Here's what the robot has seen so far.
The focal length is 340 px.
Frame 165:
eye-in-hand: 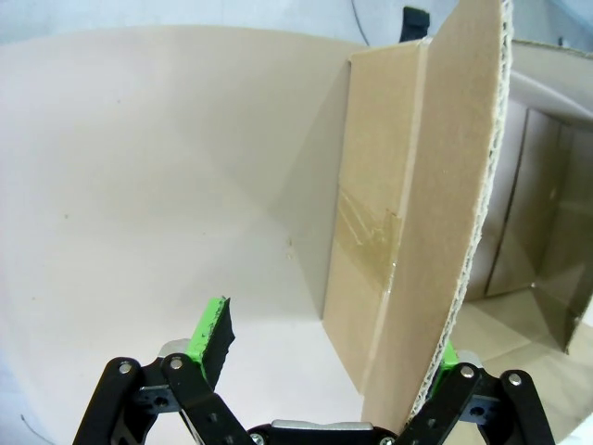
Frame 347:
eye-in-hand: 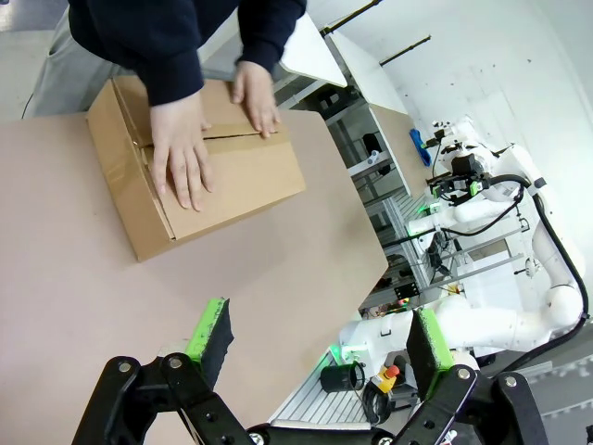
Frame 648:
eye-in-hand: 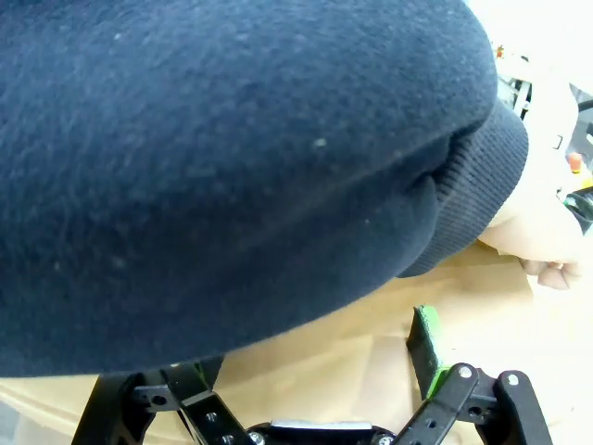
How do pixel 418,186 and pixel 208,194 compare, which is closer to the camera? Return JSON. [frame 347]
{"result": "pixel 208,194"}
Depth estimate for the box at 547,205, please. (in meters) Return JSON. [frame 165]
{"result_m": 0.374}
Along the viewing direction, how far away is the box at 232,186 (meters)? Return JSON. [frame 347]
{"result_m": 0.514}
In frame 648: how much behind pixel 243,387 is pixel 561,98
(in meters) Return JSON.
{"result_m": 0.244}
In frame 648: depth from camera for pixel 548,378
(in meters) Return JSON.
{"result_m": 0.222}
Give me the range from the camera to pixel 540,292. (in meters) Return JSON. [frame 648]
{"result_m": 0.295}
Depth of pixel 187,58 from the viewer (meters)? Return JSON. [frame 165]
{"result_m": 0.218}
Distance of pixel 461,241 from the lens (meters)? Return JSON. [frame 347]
{"result_m": 2.673}
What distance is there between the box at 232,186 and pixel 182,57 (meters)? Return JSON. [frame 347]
{"result_m": 0.219}
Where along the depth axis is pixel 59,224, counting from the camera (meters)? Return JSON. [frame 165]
{"result_m": 0.233}
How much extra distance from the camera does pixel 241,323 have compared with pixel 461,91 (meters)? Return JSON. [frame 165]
{"result_m": 0.212}
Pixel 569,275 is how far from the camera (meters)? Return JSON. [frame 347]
{"result_m": 0.581}
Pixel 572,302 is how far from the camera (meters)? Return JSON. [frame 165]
{"result_m": 0.338}
